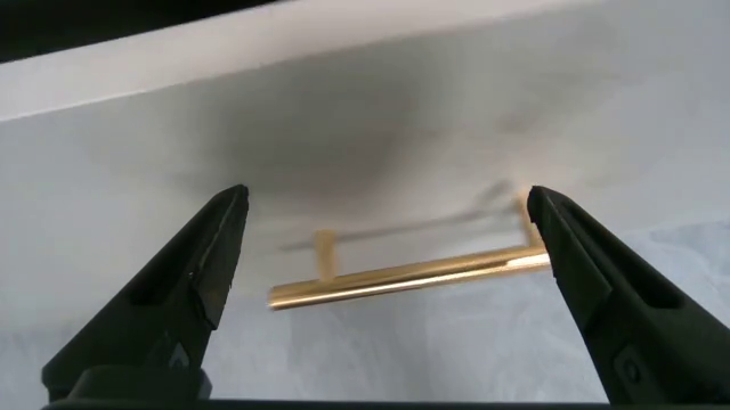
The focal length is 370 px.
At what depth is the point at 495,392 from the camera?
54.2 cm

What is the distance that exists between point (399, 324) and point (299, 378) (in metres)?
0.19

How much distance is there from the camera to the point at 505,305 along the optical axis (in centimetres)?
57.9

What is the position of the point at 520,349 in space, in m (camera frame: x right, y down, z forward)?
(0.235, 0.217, 0.552)

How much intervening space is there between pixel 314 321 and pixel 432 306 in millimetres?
201

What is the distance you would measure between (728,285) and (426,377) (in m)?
0.46

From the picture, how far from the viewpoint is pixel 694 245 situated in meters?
0.56

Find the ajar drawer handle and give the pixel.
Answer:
(411,281)

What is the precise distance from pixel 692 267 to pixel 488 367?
1.114 ft

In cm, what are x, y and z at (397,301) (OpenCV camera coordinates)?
(5.7, 16.1, 61.6)

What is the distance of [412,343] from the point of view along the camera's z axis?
0.59 meters

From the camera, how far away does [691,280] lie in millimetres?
544

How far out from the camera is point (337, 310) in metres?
0.63

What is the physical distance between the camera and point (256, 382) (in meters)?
0.62

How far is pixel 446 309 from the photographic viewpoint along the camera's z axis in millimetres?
597
